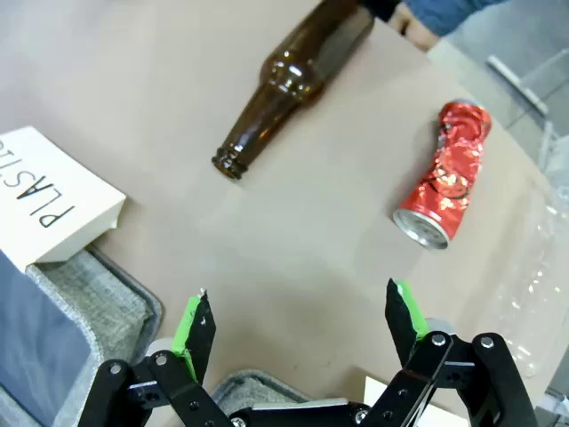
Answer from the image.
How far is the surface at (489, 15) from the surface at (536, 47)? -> 0.290 m
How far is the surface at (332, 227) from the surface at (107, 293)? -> 0.174 m
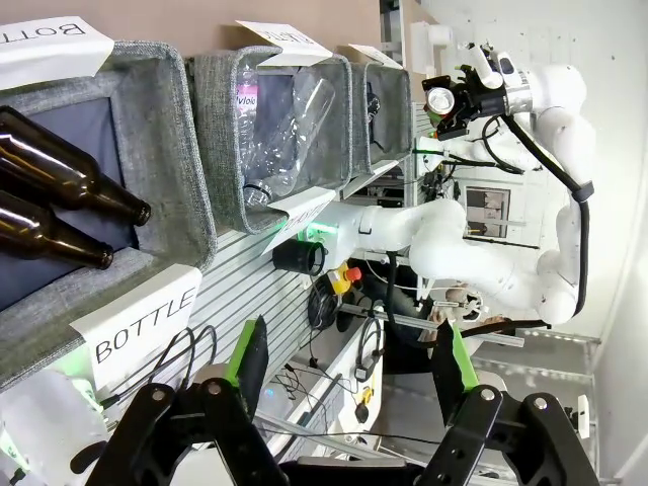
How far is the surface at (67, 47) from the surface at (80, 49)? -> 0.012 m
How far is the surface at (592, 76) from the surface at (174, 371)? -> 3.490 m
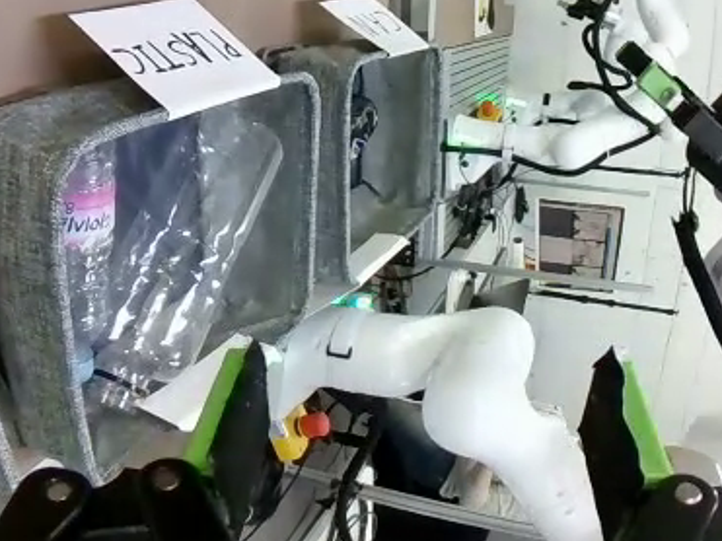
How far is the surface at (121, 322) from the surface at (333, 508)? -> 0.792 m
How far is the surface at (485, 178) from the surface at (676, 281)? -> 1.354 m
